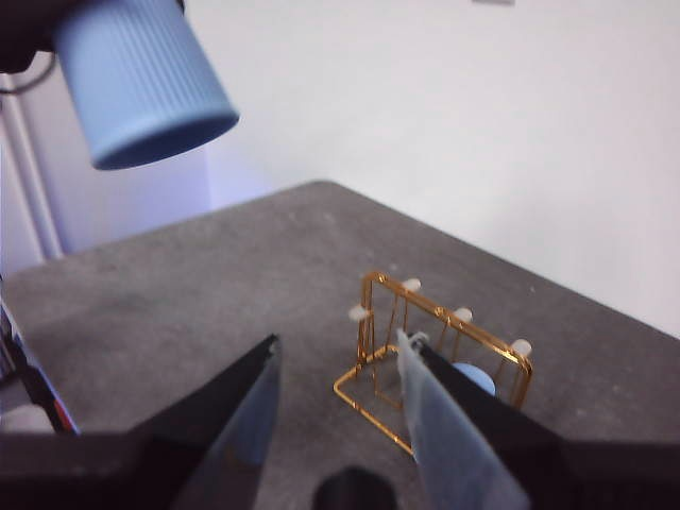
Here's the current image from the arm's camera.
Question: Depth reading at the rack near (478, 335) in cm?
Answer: 51.1

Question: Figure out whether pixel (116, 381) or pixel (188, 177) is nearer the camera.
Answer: pixel (116, 381)

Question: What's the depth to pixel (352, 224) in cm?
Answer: 105.6

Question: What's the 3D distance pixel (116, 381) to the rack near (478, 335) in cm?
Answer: 47.9

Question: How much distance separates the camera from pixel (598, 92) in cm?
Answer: 74.2

